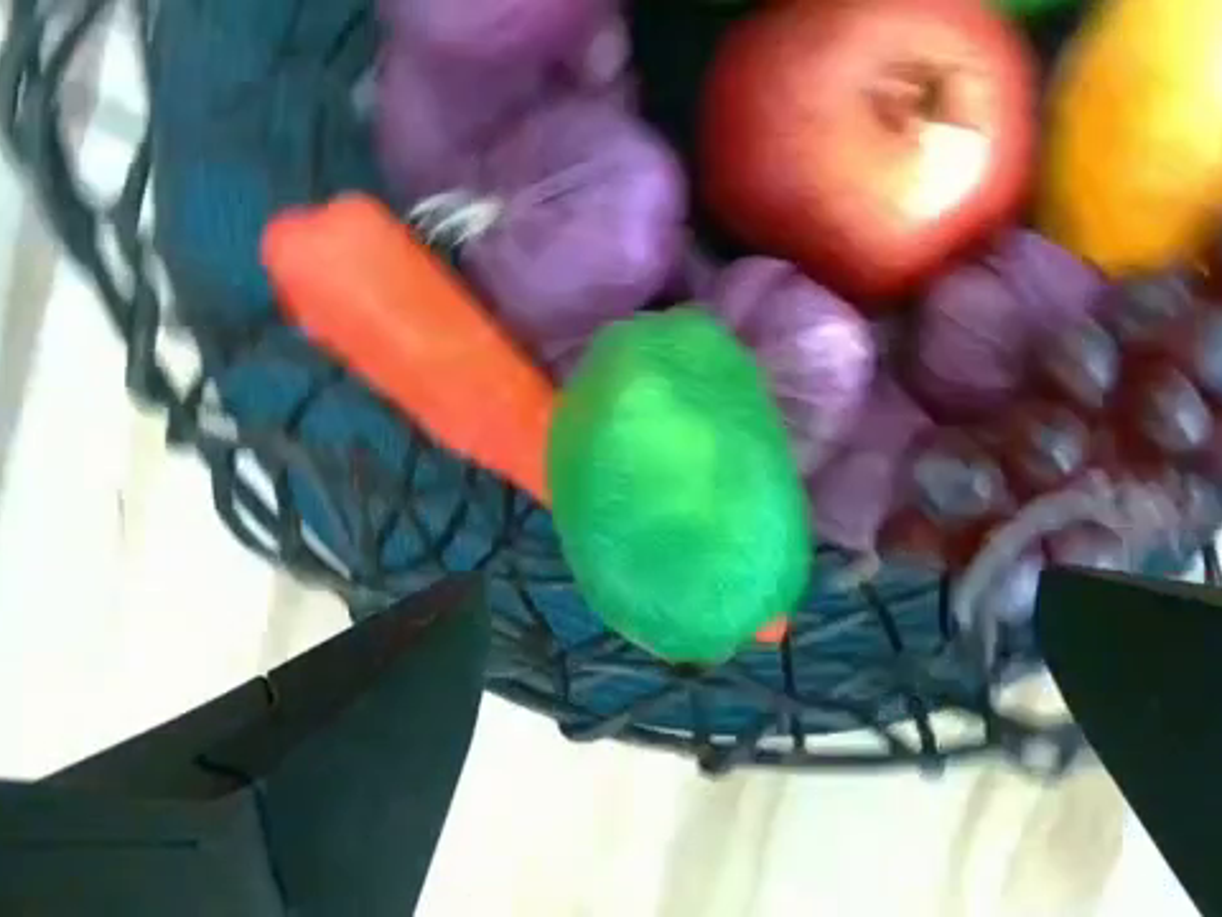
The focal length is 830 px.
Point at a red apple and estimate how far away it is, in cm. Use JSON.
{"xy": [869, 92], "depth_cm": 16.3}
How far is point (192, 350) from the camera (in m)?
0.263
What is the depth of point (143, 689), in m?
0.271
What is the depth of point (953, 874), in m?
0.278
